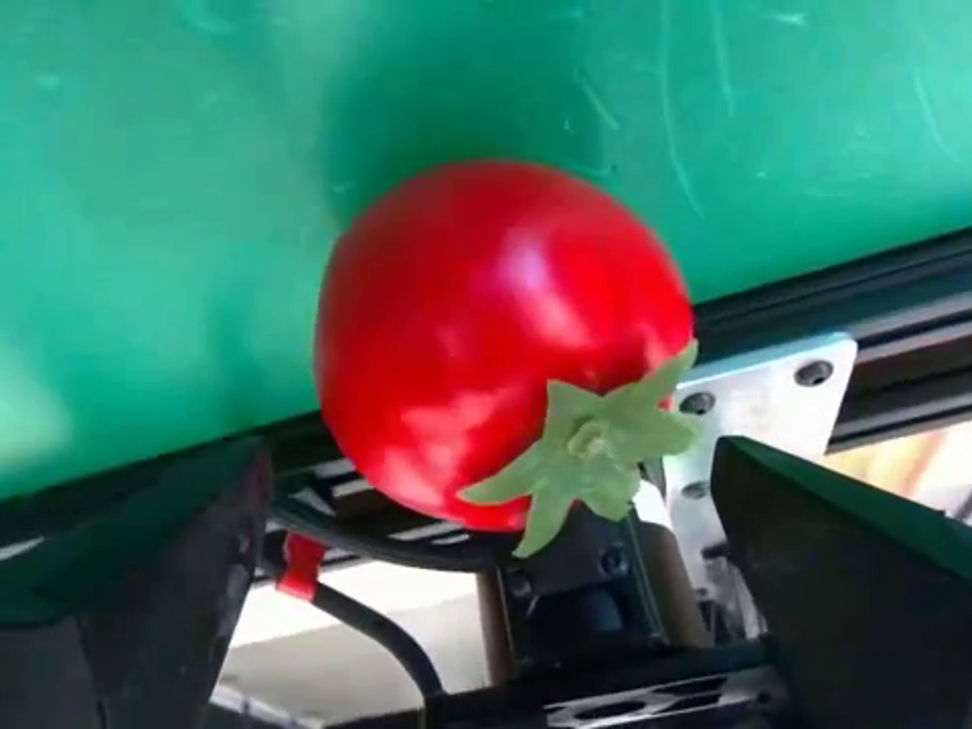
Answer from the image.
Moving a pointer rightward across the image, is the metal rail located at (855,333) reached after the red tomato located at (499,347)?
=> yes
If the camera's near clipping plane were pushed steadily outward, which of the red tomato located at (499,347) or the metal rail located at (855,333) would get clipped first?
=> the red tomato
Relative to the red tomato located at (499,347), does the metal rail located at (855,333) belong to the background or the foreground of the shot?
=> the background
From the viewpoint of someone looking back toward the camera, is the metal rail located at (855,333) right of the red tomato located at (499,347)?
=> no
